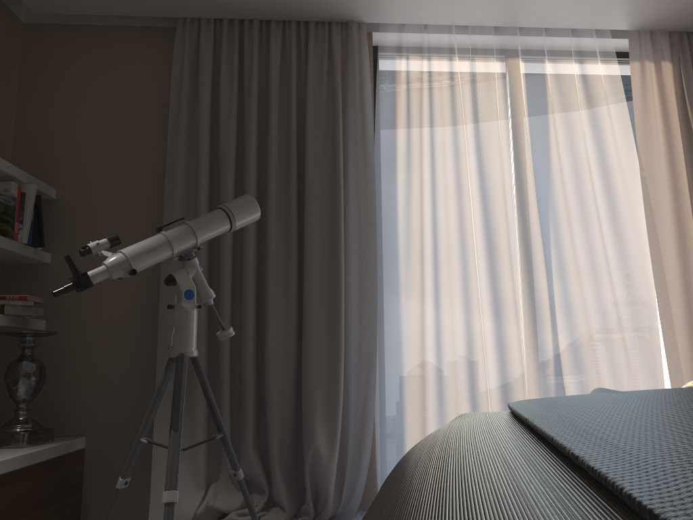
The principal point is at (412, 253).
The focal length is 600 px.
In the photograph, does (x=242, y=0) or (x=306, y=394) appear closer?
(x=306, y=394)

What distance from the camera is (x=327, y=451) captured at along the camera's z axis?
261 centimetres

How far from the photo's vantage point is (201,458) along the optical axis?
8.60 ft

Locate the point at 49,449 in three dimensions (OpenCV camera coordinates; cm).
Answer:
(-150, 81, 247)

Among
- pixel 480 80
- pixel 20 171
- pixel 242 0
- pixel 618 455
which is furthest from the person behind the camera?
pixel 480 80

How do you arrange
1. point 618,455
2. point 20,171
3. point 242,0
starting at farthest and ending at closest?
1. point 242,0
2. point 20,171
3. point 618,455

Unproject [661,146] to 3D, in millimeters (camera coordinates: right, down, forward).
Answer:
(1376, -592, 3281)

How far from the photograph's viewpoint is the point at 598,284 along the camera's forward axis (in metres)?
3.11

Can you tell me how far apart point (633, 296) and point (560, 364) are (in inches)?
21.2

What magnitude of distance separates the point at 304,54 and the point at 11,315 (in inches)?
73.2

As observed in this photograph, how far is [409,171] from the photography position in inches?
122

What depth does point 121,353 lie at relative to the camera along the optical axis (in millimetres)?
2883

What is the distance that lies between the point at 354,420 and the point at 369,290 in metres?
0.61

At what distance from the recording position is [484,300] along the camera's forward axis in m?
3.09

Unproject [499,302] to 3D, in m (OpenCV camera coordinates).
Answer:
(0.44, 0.25, 3.02)

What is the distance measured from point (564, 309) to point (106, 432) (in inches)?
91.5

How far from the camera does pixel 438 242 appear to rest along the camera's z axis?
3.06 m

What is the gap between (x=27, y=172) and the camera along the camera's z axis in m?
2.99

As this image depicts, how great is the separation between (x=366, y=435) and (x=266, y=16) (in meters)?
2.19

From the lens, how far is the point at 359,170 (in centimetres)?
302

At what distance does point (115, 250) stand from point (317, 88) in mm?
1307

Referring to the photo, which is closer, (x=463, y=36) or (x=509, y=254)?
(x=509, y=254)

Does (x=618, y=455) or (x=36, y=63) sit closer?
(x=618, y=455)
